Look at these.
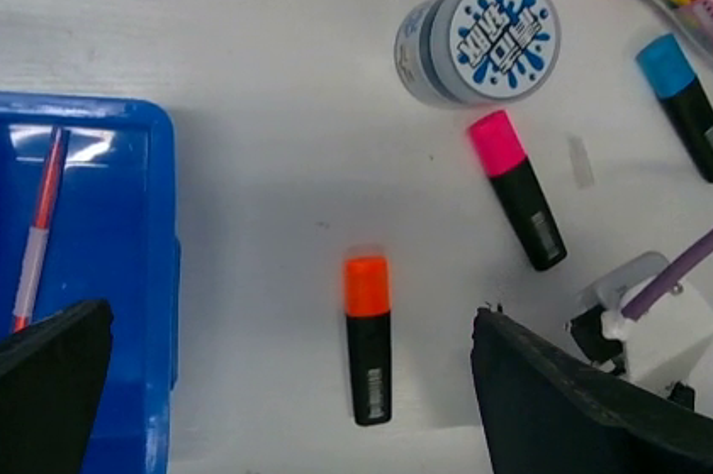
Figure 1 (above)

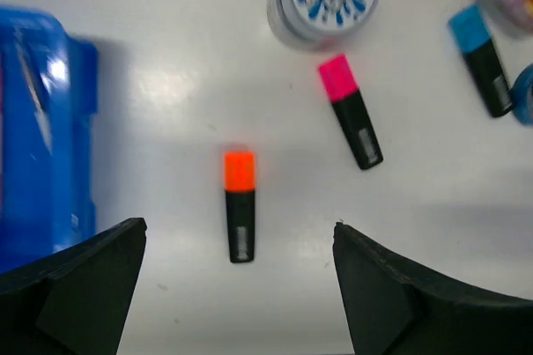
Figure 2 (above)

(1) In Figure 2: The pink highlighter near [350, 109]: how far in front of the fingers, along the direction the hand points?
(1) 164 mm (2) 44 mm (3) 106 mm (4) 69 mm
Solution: 1
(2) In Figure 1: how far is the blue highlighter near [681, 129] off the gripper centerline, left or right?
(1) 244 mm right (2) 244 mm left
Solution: 1
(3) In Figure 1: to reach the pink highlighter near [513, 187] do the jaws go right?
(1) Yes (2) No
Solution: 1
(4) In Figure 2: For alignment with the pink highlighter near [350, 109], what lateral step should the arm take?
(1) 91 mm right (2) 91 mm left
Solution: 1
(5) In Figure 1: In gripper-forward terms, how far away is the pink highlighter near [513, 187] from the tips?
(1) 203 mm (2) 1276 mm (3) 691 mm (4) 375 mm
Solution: 1
